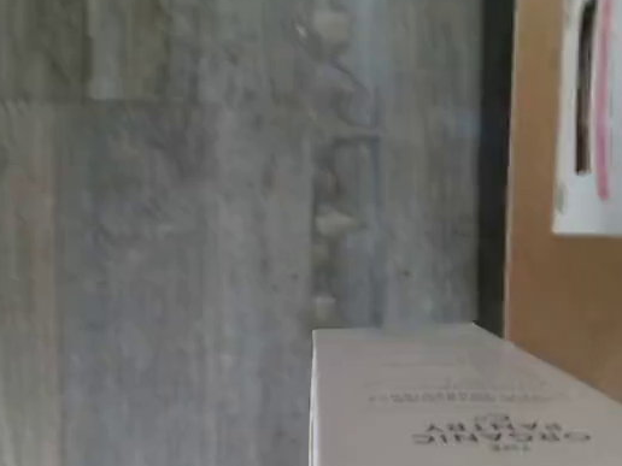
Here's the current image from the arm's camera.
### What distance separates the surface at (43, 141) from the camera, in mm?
around 409 millimeters

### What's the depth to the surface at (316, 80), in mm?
around 412 millimeters

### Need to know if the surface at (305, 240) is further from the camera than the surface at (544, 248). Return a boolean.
true

